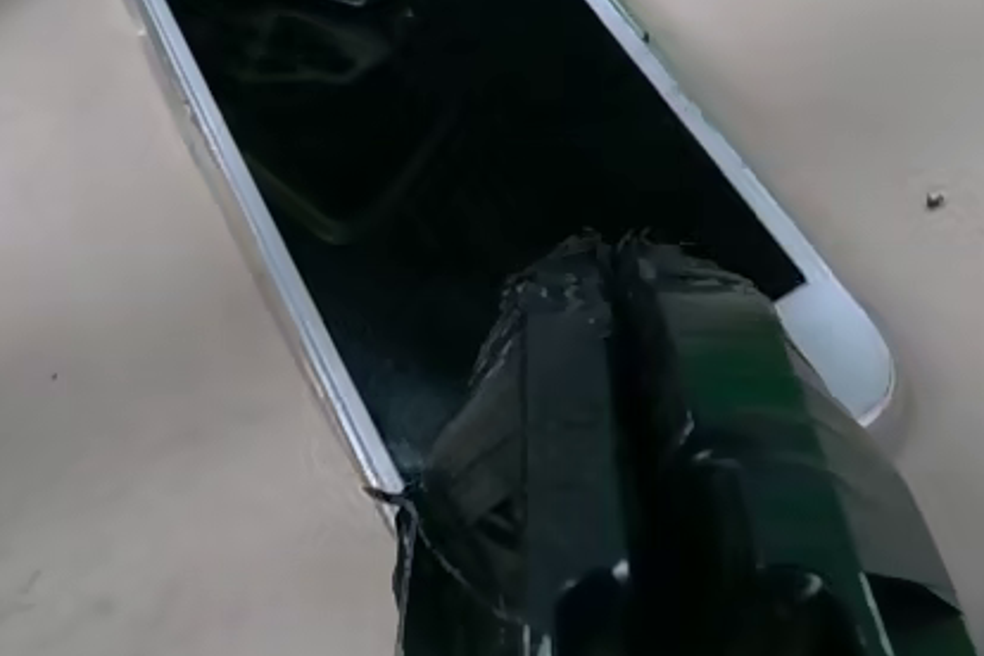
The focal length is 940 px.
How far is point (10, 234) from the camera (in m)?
0.126
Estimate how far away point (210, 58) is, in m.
0.128
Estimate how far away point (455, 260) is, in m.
0.115
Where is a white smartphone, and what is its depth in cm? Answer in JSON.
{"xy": [402, 134], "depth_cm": 12.2}
